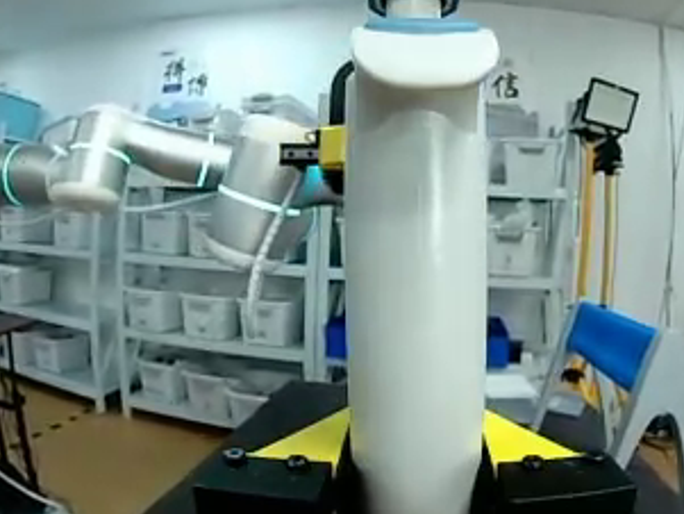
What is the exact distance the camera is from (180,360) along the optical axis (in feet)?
8.865

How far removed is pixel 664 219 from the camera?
2398 mm

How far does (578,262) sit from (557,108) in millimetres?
1111

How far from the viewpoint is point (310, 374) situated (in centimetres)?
231.4

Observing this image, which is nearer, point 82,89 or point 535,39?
point 535,39

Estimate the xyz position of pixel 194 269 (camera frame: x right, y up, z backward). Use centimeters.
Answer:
(-91.7, -8.0, -287.2)

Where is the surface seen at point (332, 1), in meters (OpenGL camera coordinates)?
(-0.108, 1.648, -2.804)

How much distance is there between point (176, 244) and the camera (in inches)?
98.34

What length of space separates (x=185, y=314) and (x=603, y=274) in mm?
2183

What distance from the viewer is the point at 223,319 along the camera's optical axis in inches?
95.34

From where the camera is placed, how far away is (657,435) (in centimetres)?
221.2

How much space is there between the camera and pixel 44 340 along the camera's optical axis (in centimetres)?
275.5

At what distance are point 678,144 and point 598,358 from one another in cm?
270.3

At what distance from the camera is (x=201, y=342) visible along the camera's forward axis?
241.8cm

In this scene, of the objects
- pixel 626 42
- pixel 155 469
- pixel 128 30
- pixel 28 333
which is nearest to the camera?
pixel 155 469

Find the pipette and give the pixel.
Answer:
(410,349)

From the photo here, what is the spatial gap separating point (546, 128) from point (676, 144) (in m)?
0.878

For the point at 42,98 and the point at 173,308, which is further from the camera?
the point at 42,98
